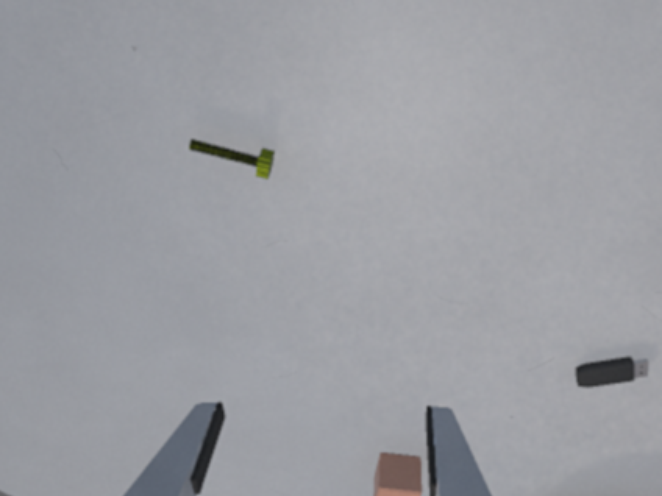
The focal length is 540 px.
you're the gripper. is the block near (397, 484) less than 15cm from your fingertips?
no
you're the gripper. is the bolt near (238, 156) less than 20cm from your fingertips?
yes
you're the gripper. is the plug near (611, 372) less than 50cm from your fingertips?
yes
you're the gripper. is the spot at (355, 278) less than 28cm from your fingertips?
yes
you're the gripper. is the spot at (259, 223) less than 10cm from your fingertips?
no
